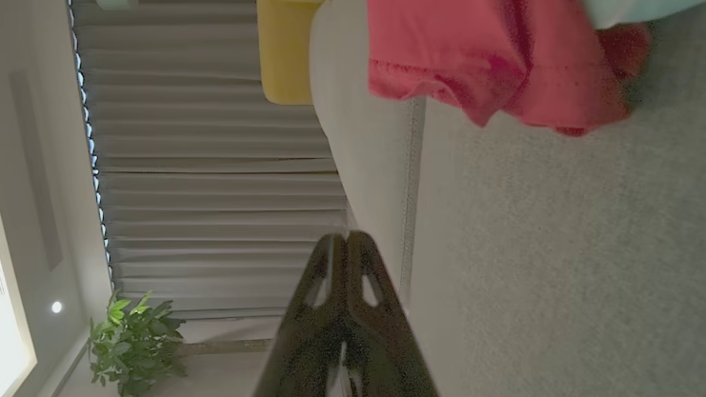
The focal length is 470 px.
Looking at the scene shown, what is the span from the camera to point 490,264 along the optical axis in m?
0.242

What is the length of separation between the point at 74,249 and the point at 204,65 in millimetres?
1911

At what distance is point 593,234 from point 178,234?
412.1 cm

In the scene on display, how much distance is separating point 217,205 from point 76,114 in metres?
1.258

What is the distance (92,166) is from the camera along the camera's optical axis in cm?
366.8

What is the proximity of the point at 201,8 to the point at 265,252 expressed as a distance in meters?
2.021

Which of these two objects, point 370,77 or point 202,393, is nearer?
point 370,77

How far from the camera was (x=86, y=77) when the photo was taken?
11.422ft

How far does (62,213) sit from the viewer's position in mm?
3746

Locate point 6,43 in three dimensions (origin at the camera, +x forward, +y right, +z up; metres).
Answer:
(3.024, -2.297, 1.031)

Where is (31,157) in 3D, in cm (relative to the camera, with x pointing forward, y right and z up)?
(335.4, -235.1, 30.1)

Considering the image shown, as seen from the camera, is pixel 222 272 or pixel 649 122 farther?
pixel 222 272

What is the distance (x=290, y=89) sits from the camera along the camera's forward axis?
2.994 meters

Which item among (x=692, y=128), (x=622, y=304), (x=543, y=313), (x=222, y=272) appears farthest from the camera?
(x=222, y=272)

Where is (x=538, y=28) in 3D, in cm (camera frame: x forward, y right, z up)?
(13.8, 5.4, 4.9)

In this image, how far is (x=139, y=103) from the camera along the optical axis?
3583 millimetres

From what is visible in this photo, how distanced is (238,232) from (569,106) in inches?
158.78

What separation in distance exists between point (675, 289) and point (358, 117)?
0.724m

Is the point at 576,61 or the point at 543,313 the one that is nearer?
the point at 576,61

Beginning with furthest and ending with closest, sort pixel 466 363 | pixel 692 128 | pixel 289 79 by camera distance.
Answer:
pixel 289 79 > pixel 466 363 > pixel 692 128

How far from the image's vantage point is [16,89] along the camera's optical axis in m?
3.158

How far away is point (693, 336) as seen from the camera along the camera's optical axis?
0.128m

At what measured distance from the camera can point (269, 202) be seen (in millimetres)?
3956
